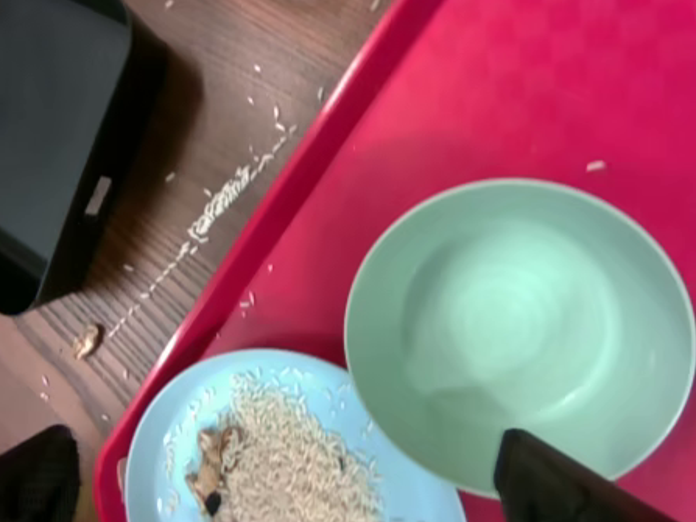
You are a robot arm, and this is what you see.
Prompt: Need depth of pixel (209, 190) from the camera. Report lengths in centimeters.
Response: 27.2 cm

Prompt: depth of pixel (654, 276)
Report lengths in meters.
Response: 0.187 m

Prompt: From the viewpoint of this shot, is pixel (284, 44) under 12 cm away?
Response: no

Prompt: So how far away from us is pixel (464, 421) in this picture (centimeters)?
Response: 23.6 cm

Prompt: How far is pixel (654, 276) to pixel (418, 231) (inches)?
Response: 3.3 in

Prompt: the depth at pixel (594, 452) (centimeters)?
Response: 20.8 cm

